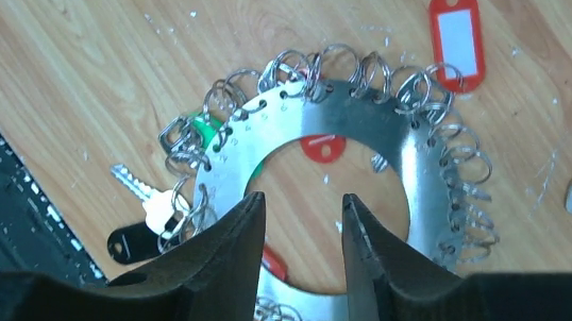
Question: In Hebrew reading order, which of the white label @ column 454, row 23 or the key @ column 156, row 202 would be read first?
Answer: the white label

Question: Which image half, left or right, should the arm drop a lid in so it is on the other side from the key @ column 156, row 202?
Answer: right

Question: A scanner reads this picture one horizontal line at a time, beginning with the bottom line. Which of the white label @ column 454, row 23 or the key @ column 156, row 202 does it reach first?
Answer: the key

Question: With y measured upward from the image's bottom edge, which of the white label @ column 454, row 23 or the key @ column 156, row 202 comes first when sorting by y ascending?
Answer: the key

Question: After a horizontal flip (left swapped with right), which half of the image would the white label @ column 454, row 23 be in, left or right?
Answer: left

